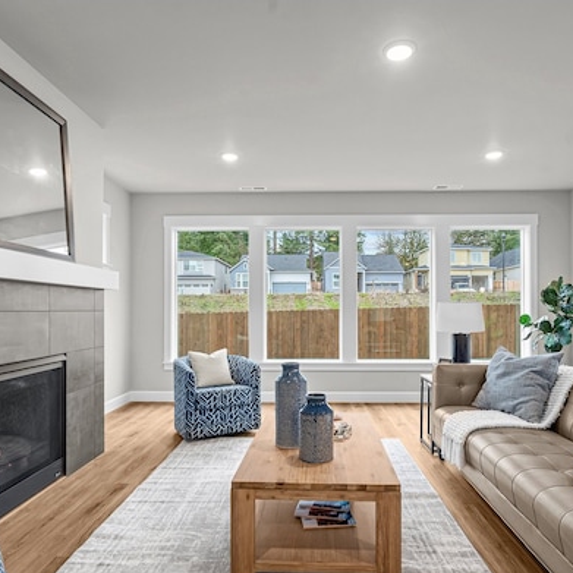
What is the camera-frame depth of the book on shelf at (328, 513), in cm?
247.1
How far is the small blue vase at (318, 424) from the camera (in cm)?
232.6
